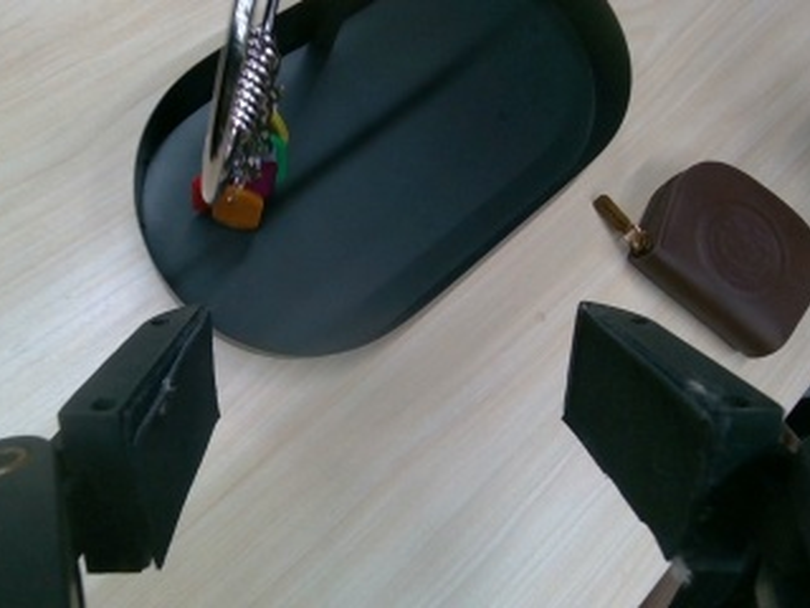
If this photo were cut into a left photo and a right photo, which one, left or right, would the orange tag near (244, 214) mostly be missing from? right
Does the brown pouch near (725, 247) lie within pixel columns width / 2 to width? yes
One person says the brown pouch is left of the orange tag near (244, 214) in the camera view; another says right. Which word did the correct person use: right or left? right
